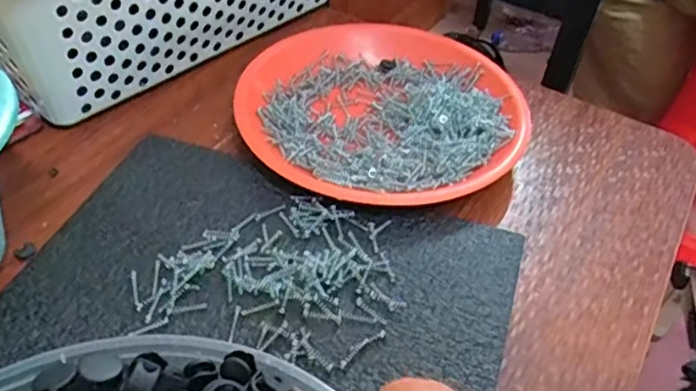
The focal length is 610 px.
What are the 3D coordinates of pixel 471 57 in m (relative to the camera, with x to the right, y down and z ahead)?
(0.092, -0.102, 0.453)

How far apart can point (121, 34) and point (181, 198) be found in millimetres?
120

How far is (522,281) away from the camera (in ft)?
1.154

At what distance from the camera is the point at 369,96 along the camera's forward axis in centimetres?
45.3

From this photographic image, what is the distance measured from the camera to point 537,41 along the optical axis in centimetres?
134.9

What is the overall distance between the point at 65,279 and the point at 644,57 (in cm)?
72.0

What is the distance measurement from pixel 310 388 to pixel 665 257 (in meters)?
0.240

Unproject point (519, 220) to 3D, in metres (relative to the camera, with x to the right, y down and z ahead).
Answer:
(0.111, 0.016, 0.392)

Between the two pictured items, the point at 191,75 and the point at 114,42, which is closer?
the point at 114,42

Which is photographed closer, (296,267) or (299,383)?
(299,383)

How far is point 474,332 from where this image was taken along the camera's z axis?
0.308m

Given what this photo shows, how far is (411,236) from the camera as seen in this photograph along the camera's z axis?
352 millimetres

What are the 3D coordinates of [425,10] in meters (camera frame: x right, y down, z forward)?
(0.186, -0.444, 1.458)

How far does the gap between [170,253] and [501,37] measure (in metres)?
1.215

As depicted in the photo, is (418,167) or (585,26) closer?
(418,167)

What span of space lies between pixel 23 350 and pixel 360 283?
0.546 ft

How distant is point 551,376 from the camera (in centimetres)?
30.7

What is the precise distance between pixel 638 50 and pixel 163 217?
0.650m

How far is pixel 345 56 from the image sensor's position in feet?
1.545

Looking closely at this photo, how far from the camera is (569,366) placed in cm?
31.3

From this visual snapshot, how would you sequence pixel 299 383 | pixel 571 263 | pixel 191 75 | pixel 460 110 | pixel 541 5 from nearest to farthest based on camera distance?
pixel 299 383 → pixel 571 263 → pixel 460 110 → pixel 191 75 → pixel 541 5

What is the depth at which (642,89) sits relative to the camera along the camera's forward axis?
2.680 ft

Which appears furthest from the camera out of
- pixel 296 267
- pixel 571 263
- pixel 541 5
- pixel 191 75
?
pixel 541 5
